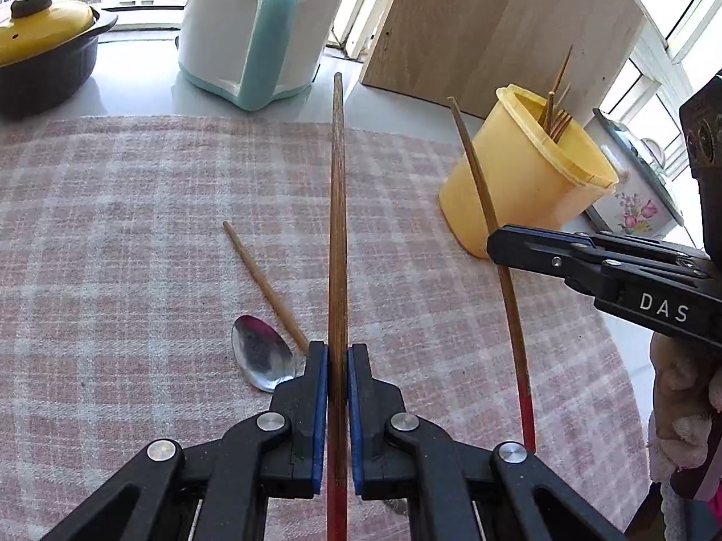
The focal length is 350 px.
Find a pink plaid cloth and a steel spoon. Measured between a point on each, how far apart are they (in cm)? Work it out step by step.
Pink plaid cloth: pixel (66, 286), depth ≈ 18.2 cm
Steel spoon: pixel (265, 360), depth ≈ 19.7 cm
Offset across the image ≈ 14.4 cm
Depth offset = 19.7 − 18.2 = 1.5 cm
Straight-line distance = √(offset across the image² + depth offset²) = √(14.4² + 1.5²) = 14.5 cm
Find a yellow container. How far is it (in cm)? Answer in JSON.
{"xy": [540, 181], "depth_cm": 23.2}
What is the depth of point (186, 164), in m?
0.27
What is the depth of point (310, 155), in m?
0.32
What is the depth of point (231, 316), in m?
0.22
